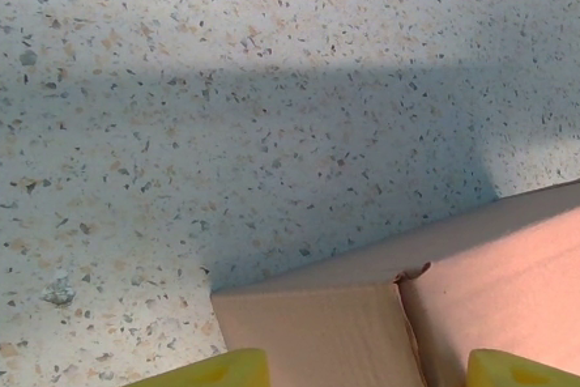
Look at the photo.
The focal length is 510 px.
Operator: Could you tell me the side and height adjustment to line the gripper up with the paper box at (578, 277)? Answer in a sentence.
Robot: Adjust 1.9 inches to the right and 0.0 inches up.
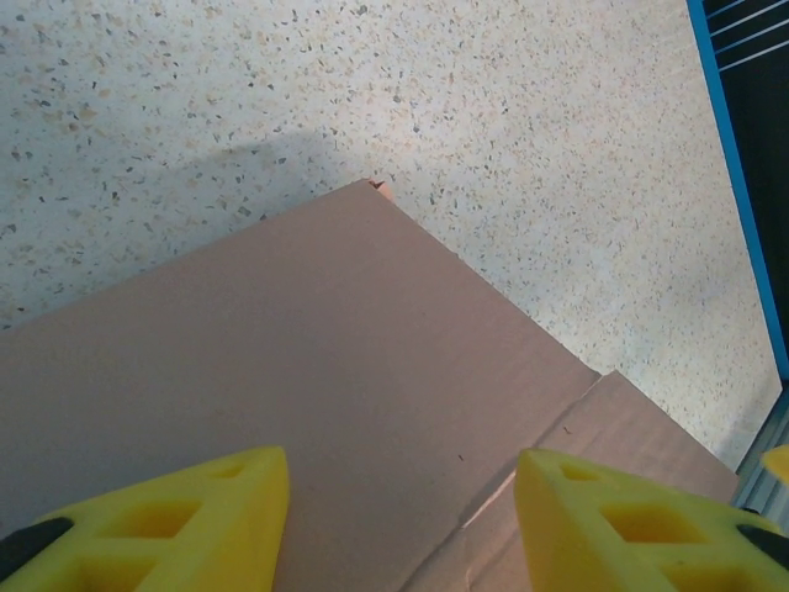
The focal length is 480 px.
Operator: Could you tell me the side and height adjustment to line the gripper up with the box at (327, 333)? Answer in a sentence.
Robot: Adjust 0.8 inches to the left and 0.2 inches up.
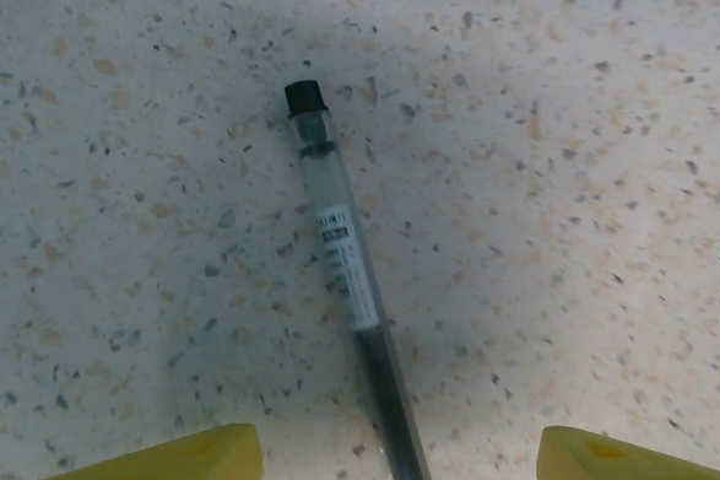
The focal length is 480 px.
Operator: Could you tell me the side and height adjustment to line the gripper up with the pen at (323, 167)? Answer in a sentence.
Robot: Adjust 0.6 inches to the left and 1.9 inches up.
